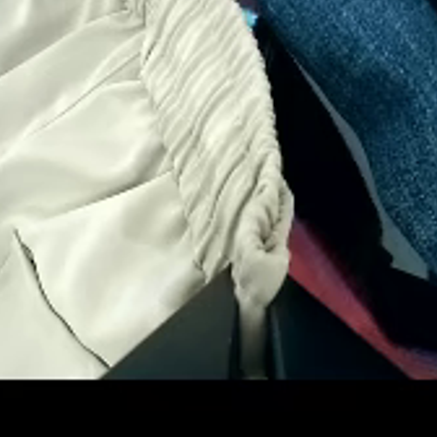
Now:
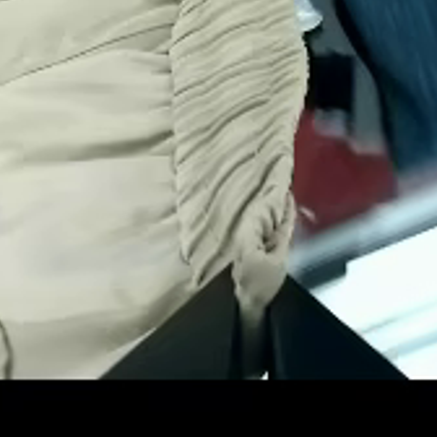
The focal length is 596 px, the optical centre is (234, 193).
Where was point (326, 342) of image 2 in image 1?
on the gripper
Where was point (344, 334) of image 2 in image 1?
on the gripper
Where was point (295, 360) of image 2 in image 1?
on the gripper
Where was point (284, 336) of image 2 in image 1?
on the gripper
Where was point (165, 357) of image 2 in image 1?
on the gripper
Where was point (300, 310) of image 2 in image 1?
on the gripper
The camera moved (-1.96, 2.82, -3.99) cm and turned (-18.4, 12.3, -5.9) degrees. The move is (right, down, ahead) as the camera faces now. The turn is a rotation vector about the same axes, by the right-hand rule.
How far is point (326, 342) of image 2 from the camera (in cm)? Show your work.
Same point in image 1: it moves with the camera, so can't triangulate
Estimated depth ≈ 11.6 cm
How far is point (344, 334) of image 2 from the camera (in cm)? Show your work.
Same point in image 1: it moves with the camera, so can't triangulate
Estimated depth ≈ 12.0 cm
